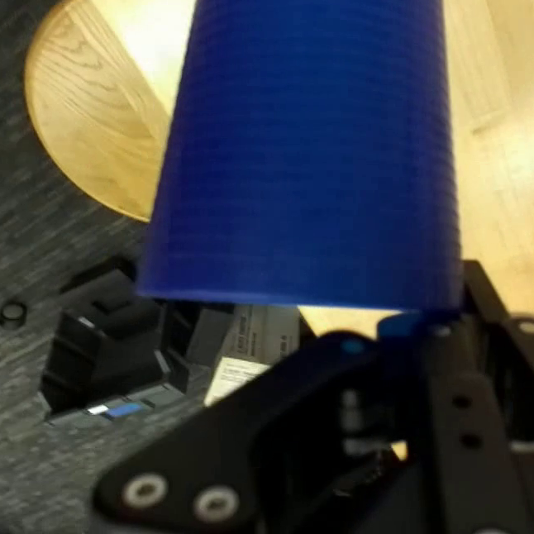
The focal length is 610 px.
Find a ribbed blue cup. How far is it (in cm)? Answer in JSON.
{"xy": [304, 214], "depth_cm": 11.7}
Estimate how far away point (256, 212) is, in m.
0.118
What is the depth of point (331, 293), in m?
0.115
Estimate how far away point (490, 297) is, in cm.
14.6
